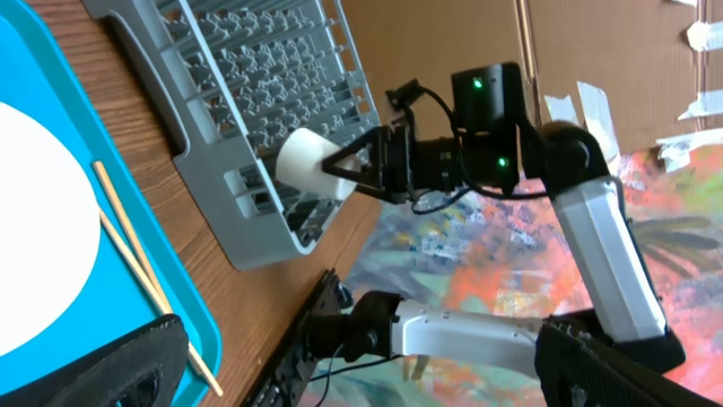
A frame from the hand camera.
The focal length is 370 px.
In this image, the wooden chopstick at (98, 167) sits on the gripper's left.
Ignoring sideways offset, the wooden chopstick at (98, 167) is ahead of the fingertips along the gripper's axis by 245mm.
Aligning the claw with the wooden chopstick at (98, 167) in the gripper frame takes 243mm left and 45mm down.
